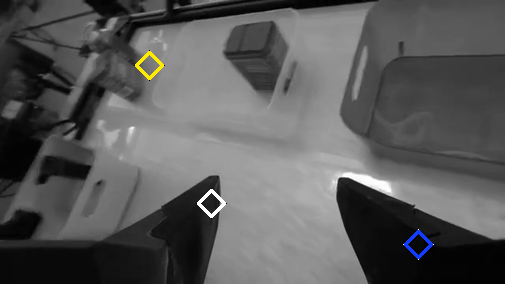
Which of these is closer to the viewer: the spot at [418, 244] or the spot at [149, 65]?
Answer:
the spot at [418, 244]
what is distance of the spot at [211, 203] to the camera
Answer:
9.3 cm
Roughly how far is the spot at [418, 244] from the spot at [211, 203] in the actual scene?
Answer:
6.4 cm
